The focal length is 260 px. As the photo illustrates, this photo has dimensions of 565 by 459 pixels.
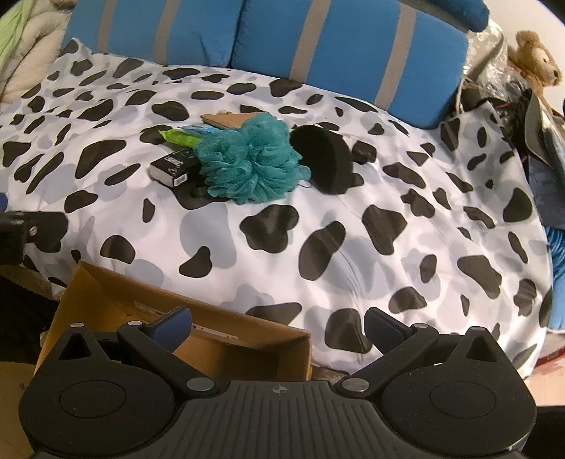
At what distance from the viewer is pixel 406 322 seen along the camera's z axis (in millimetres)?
293

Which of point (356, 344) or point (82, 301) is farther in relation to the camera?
point (356, 344)

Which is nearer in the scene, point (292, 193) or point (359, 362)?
point (359, 362)

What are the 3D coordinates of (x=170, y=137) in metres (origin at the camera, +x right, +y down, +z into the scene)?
(-0.160, -0.160, 0.344)

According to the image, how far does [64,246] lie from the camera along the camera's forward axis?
0.928ft

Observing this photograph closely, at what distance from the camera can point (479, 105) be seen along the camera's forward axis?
44.8 cm

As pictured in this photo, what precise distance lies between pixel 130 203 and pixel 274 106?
37.6 centimetres

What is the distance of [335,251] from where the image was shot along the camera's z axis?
311 millimetres

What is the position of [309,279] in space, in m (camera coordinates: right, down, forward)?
(0.034, 0.038, 0.297)

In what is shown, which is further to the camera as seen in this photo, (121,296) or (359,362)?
(359,362)

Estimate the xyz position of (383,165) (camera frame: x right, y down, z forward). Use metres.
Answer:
(0.188, -0.145, 0.440)

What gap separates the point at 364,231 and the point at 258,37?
21.66 inches

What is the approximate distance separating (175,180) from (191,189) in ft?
0.08

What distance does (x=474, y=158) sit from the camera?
1.527ft

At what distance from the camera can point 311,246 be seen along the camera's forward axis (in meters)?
0.31

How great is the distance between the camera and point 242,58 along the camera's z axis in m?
0.55

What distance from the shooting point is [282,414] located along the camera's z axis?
0.05 m

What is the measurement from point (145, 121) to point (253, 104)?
22.4 cm

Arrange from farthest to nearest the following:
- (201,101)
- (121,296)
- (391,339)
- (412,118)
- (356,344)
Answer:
(412,118), (201,101), (356,344), (121,296), (391,339)

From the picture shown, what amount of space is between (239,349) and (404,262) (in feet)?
0.78

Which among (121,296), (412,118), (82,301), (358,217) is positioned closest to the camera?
(82,301)

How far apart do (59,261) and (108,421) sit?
38.4 centimetres

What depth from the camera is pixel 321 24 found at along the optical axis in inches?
17.97
